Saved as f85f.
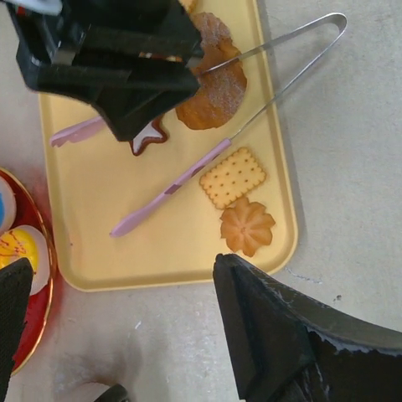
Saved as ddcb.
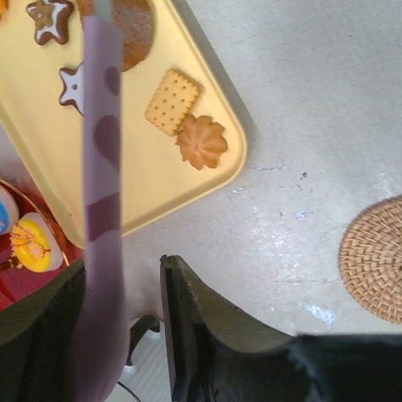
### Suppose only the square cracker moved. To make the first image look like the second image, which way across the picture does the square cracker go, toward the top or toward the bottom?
toward the top

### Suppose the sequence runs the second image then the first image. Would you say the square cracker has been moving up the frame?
no

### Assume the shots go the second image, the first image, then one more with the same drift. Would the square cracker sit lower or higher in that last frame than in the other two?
lower

